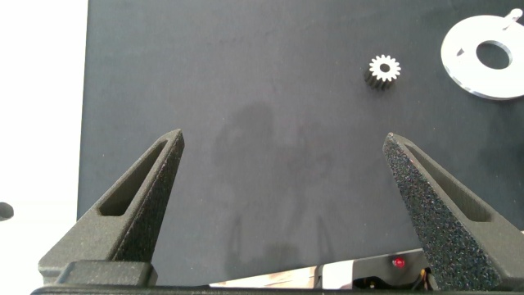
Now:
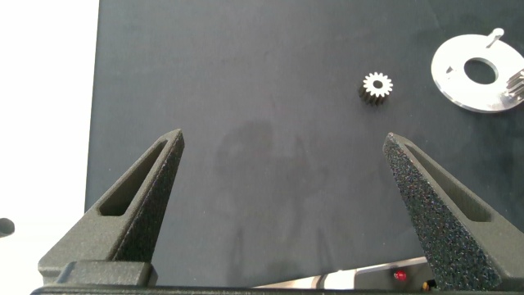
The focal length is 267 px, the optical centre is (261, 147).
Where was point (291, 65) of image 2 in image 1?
[293, 47]
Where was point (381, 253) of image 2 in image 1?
[383, 243]
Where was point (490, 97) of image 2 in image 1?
[502, 83]
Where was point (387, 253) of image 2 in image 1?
[389, 244]
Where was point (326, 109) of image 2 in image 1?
[329, 94]
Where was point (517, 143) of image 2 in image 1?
out of view
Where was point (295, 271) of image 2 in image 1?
[294, 261]
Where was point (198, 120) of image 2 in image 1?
[195, 105]
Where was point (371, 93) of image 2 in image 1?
[377, 78]
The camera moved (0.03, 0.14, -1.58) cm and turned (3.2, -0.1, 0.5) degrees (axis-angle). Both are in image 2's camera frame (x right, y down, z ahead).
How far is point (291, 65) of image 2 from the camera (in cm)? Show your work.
In image 1: (293, 47)
Lens distortion: small
Without the rotation = (293, 47) rotated by (-3.2, 0.1, -0.5) degrees = (292, 63)
Parallax in y = 63 - 65 = -2 px, too small to triangulate
Depth by eye ≈ 44.4 cm
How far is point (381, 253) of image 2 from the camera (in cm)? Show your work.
In image 1: (383, 243)
Lens distortion: small
Without the rotation = (383, 243) rotated by (-3.2, 0.1, -0.5) degrees = (387, 259)
Parallax in x = 387 - 381 = 6 px, too small to triangulate
Depth by eye ≈ 33.8 cm
